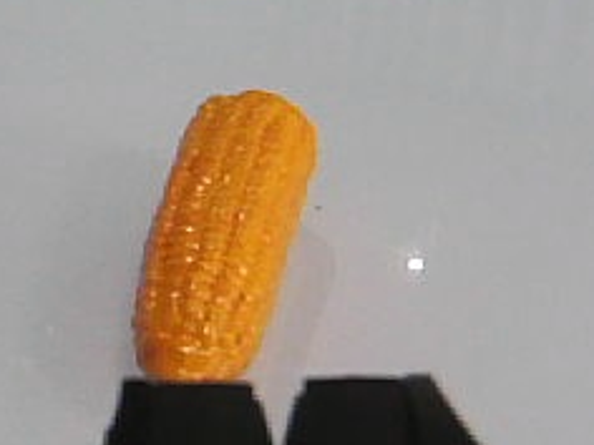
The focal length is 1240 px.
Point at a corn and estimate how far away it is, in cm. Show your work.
Location: (247, 154)
Edge pixels: (156, 219), (286, 257)
Apparent size = √((286 - 156)² + (257 - 219)²) = 135 px
True size ≈ 4.1 cm
Depth = focal length · true size / apparent size = 1240 · 4.1 / 135 = 37.7 cm
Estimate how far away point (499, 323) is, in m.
0.399
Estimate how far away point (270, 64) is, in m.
0.544
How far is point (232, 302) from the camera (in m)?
0.347
